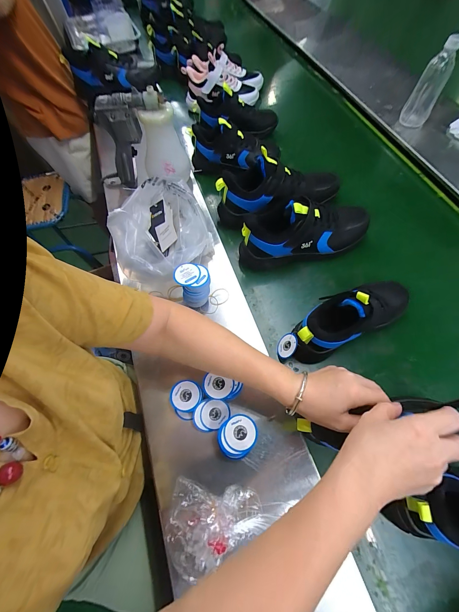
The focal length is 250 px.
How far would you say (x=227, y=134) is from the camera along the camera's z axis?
2.092 feet

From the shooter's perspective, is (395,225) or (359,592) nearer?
(359,592)

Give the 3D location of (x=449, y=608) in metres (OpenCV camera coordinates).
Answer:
(0.286, 0.394, 0.329)

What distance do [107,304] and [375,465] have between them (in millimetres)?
312

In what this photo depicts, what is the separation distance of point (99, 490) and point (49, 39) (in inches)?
43.54

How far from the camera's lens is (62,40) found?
1021mm

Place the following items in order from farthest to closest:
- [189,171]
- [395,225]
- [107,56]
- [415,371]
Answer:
1. [107,56]
2. [189,171]
3. [395,225]
4. [415,371]

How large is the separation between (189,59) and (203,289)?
2.672 ft

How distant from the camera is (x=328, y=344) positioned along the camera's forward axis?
423 millimetres

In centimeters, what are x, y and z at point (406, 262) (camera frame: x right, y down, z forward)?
(38.6, -9.5, 55.1)

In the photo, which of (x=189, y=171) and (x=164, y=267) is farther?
(x=189, y=171)

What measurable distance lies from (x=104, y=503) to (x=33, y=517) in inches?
3.32

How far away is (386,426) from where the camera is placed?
0.829 ft

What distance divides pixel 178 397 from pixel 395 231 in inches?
23.61

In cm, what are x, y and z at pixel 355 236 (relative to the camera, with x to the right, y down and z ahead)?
(27.7, -15.3, 55.5)

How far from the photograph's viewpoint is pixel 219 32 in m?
0.991

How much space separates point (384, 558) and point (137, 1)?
188.0 centimetres

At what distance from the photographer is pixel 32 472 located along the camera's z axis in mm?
221

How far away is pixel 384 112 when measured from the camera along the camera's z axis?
0.749 meters

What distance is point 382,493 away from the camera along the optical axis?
0.231m

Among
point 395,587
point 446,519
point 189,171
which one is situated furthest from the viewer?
point 189,171

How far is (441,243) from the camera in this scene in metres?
0.574
